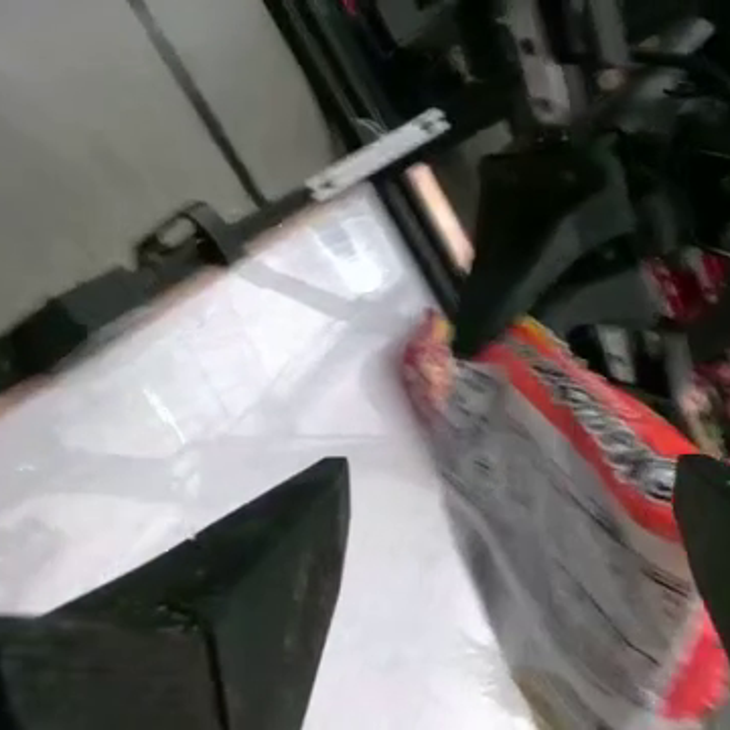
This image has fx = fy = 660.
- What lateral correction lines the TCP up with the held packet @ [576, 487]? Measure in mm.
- That's 24 mm to the right.
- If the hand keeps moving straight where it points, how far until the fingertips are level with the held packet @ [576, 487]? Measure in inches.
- 2.3 in forward.
